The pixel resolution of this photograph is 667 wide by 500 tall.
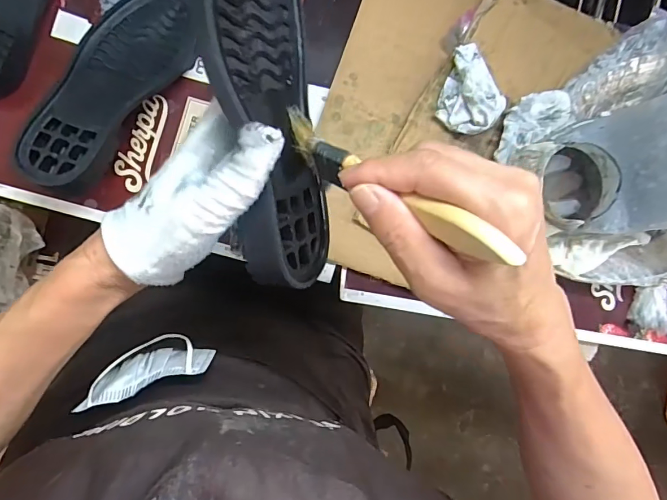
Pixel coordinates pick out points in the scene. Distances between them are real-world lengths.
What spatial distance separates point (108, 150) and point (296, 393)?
9.85 inches

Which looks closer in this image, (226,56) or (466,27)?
(226,56)

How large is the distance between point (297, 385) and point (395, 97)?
0.272 m

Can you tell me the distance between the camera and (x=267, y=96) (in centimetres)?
23.0

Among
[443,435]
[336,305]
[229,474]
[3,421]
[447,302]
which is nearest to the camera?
[229,474]

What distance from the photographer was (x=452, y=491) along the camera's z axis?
1.196 meters

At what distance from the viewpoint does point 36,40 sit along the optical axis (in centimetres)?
37.3

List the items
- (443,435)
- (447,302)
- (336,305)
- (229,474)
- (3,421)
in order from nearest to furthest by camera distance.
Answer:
1. (229,474)
2. (447,302)
3. (3,421)
4. (336,305)
5. (443,435)

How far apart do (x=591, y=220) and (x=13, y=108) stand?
50.8cm

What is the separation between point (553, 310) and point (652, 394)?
57.11 inches

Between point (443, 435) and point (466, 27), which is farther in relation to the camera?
point (443, 435)

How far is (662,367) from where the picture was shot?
1.269 m

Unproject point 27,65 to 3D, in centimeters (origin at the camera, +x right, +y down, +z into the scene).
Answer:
(-26.9, -16.3, 37.4)

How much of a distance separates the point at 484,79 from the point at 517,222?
0.849 ft

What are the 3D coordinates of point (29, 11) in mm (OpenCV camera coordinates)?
(-262, -206, 366)

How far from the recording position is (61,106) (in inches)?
13.34

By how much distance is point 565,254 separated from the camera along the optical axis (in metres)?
0.390

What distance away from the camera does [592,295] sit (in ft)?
1.394

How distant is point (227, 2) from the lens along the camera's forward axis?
8.21 inches

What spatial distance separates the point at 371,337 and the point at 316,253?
3.158ft

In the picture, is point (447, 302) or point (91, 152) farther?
point (91, 152)

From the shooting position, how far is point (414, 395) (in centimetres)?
122.6

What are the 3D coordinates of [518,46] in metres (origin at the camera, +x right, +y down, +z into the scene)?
(0.176, -0.194, 0.404)
